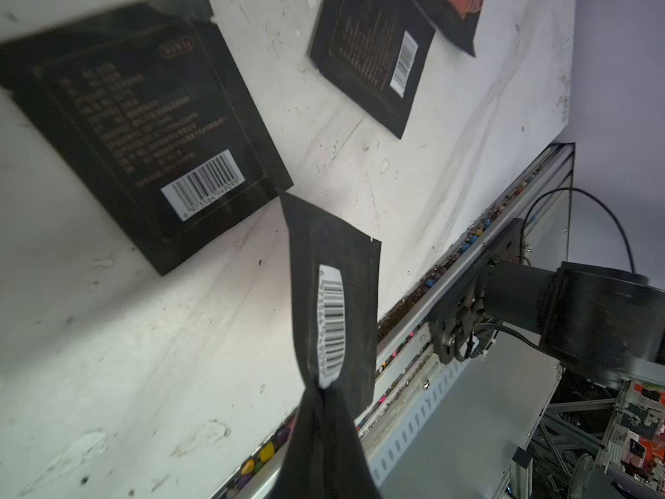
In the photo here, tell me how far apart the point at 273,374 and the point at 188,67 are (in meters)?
0.162

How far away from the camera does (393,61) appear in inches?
7.35

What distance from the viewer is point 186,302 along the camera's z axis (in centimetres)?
13.8

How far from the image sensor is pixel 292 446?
68 mm

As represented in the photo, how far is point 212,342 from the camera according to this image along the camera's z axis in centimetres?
15.0

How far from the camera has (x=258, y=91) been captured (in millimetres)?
140

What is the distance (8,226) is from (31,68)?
5.1cm

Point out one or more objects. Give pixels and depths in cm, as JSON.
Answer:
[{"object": "bench", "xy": [108, 345], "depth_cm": 12.1}, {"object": "black sachet", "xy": [333, 276], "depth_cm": 9.6}]

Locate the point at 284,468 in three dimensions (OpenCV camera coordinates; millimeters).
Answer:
(-11, 45, 62)

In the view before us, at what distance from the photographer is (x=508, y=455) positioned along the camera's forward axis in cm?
56.2

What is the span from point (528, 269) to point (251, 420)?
291 millimetres

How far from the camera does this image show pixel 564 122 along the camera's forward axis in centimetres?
42.4

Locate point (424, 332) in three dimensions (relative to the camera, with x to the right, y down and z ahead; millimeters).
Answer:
(92, 77, 284)

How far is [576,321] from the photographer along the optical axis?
0.756 feet

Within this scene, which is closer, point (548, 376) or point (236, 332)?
point (236, 332)

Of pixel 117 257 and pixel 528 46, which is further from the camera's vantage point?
pixel 528 46

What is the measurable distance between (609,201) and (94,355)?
0.673 m

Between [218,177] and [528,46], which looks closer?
[218,177]
